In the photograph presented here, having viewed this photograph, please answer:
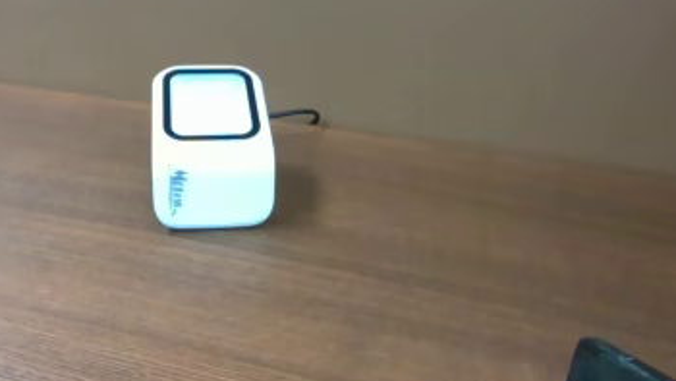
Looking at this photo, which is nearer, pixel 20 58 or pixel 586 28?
pixel 586 28

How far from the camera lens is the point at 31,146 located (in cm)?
54.8

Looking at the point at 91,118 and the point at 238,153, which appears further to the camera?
the point at 91,118

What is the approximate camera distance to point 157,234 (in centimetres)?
44.7

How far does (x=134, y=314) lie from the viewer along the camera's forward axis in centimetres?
37.4

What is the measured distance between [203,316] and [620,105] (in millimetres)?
419

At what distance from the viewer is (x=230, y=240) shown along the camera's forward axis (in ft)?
1.480

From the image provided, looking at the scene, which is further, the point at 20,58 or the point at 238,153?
the point at 20,58

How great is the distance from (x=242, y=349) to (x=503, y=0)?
37.7cm

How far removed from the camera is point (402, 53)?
0.591 meters

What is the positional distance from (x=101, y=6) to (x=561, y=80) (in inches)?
17.84

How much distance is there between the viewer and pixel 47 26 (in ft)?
2.077

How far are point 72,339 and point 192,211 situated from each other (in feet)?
0.424

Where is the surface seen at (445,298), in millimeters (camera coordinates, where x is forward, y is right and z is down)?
(420, 67, 68)

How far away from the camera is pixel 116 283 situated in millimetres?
397

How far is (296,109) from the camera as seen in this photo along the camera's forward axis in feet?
2.089

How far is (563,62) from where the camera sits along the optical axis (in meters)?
0.574

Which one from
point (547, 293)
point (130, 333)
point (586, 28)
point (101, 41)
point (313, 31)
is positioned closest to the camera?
point (130, 333)

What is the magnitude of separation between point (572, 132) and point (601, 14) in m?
0.111

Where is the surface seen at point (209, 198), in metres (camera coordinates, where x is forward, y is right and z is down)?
(0.447, -0.093, 0.005)

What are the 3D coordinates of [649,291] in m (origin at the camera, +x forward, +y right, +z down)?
(0.450, 0.206, 0.066)

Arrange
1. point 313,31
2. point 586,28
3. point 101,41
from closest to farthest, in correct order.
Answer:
1. point 586,28
2. point 313,31
3. point 101,41

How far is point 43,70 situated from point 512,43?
493mm
